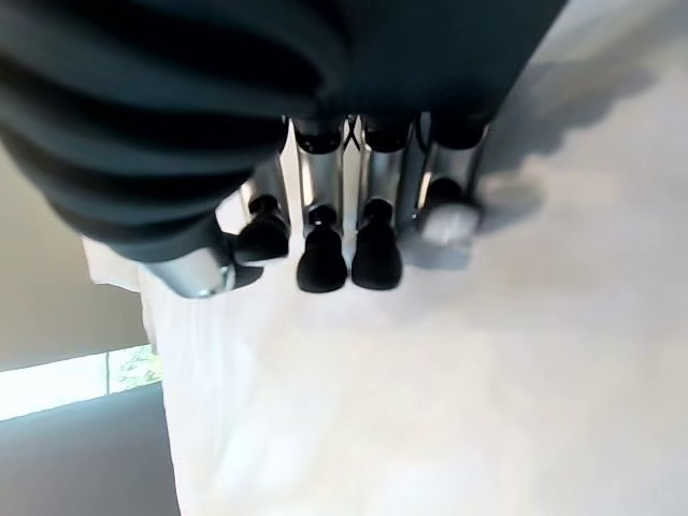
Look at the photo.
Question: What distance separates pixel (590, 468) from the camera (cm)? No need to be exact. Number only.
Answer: 10

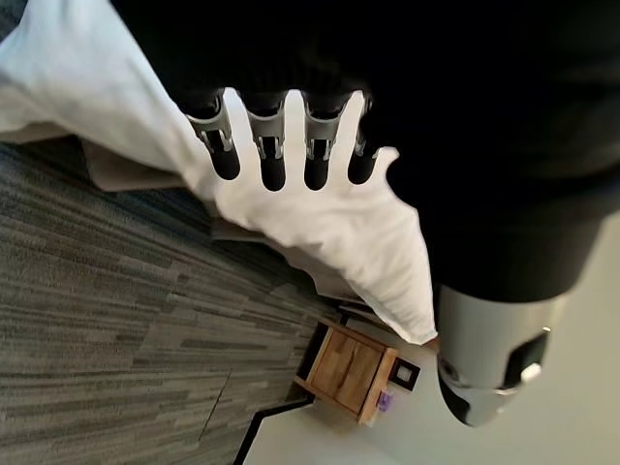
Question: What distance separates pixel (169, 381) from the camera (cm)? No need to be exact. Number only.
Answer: 91

